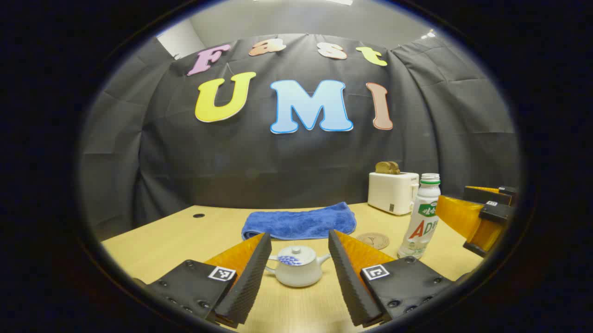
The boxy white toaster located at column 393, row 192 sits 47.9 cm from the camera.
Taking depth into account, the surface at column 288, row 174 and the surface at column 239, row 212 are 32.2 cm apart.
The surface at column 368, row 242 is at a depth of 31.2 cm.
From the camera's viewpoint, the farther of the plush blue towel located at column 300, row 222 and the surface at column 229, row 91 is the surface at column 229, row 91.
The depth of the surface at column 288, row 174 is 69.9 cm.
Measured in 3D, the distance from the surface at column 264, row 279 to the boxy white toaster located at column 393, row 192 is 52.1 cm.
